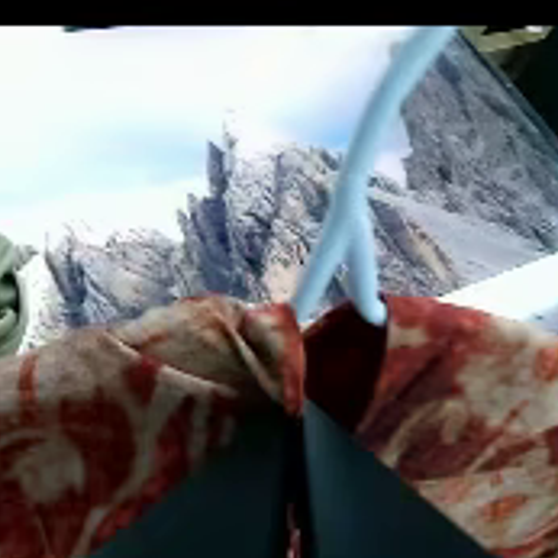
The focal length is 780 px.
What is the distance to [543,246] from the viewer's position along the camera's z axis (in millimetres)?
1010

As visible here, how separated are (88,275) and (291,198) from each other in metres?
0.27

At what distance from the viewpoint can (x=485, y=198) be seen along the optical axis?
3.378 feet

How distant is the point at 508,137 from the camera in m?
1.12

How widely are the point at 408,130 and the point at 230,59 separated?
257 mm

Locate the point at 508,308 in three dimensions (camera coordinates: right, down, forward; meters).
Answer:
(0.273, 0.035, 0.926)

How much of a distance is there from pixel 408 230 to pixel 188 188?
27.3cm

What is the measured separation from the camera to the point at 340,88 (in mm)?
1071

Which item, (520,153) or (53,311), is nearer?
(53,311)

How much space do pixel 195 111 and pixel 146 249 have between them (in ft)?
0.76

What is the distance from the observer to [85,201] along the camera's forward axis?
0.83m

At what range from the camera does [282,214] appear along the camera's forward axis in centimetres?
90.6

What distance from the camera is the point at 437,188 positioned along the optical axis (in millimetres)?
1012

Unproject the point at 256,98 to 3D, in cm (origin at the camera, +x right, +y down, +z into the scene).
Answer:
(-2.9, -23.3, 100.9)

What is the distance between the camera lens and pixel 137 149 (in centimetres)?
89.5

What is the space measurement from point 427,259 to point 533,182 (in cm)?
25.4

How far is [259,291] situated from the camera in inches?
32.69

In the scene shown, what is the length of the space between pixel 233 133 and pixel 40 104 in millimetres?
229

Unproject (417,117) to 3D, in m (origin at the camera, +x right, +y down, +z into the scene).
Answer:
(0.192, -0.224, 1.085)

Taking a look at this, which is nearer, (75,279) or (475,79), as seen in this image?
(75,279)

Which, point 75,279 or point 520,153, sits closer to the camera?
point 75,279
